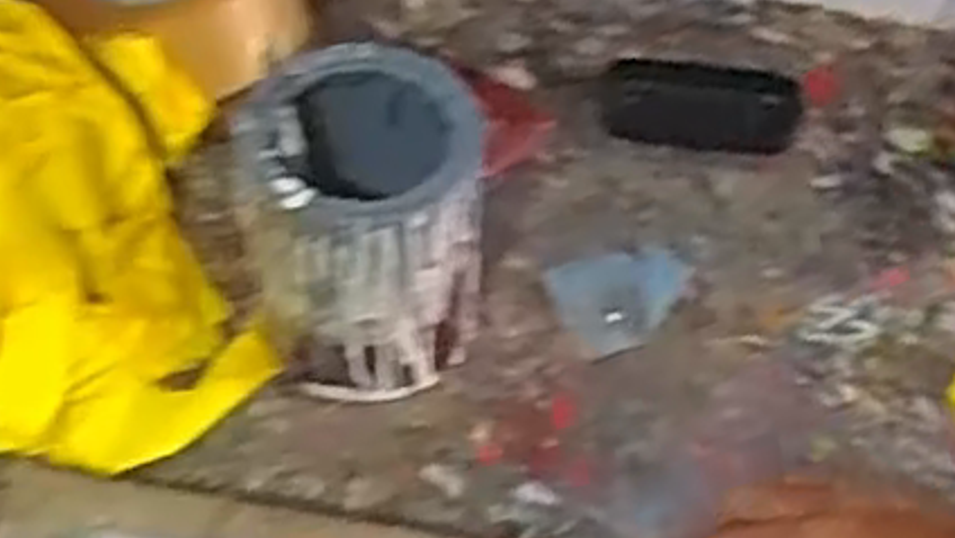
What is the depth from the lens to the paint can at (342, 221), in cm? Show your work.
Opposite edges: (355, 41), (355, 403)
Real size across the view: about 17.6 cm
Size in pixels = 403 - 41 = 362 px
Focal length: about 1530 px
Distance from the camera = focal length * real size / size in pixels = 1530 * 17.6 / 362 = 74.4 cm
